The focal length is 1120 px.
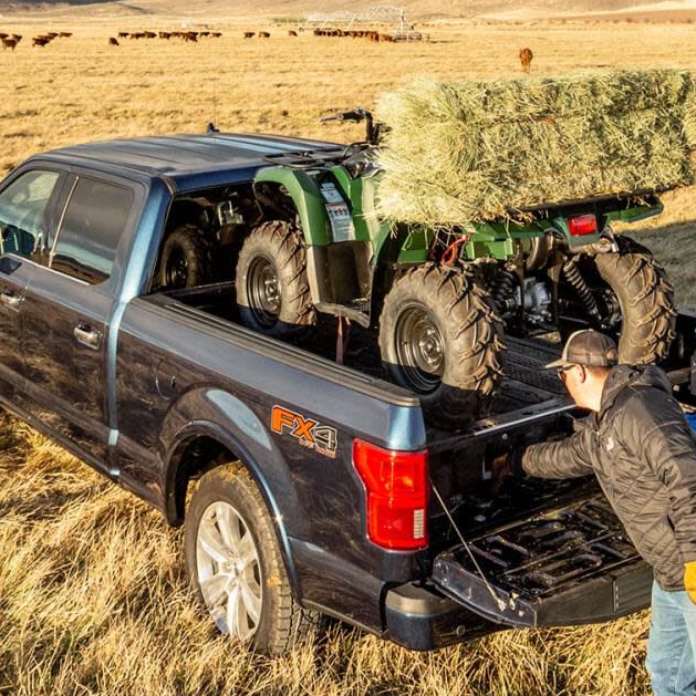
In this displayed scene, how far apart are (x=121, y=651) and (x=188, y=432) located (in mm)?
863

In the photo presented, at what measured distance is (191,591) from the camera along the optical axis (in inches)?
184

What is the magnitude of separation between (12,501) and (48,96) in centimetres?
2809

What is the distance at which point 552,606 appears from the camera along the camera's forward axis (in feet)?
11.1

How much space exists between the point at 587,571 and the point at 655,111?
7.96 ft

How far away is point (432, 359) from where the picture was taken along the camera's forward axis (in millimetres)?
4731

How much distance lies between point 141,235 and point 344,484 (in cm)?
183

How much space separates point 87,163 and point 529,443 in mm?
2732

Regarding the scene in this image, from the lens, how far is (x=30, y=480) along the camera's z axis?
6.06 meters

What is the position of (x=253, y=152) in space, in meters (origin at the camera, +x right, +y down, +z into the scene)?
(-0.49, -1.02, 5.84)

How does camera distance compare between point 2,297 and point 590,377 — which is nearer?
point 590,377

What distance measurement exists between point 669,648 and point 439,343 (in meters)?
1.55

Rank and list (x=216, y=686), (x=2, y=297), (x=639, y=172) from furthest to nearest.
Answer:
(x=2, y=297) > (x=639, y=172) > (x=216, y=686)

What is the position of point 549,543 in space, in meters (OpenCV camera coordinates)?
(0.70, 0.68, 3.87)

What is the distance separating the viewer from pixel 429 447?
143 inches

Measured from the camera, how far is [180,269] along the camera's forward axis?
19.1 feet

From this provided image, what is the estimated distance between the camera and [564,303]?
5.51 m

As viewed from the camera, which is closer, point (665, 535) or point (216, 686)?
point (665, 535)

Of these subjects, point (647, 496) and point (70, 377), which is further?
point (70, 377)

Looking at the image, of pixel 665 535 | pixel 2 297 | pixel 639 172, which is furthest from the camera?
pixel 2 297

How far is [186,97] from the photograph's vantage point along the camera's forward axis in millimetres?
30836

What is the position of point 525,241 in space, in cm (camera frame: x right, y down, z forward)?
(78, -47, 494)

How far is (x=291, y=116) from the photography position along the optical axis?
2564 centimetres
